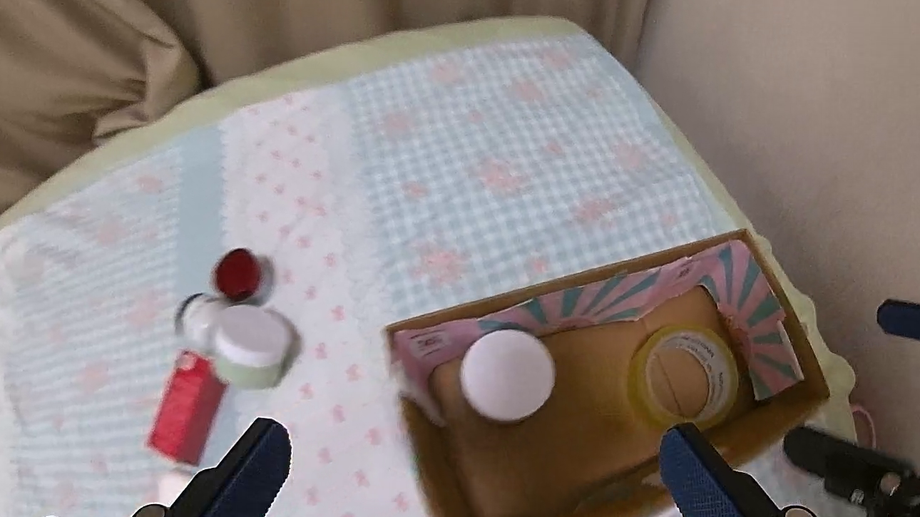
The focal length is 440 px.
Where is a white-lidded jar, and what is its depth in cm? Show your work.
Position in the image: (506, 369)
Opposite edges: (459, 375), (554, 375)
Size in the image = 554 - 459 = 95 px
Real size ~ 7.9 cm
Depth = focal length * real size / size in the image = 440 * 7.9 / 95 = 36.6 cm
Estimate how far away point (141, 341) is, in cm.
41.7
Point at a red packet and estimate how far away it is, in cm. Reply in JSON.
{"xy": [192, 392], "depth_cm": 35.3}
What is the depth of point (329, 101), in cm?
54.5
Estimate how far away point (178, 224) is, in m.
0.49
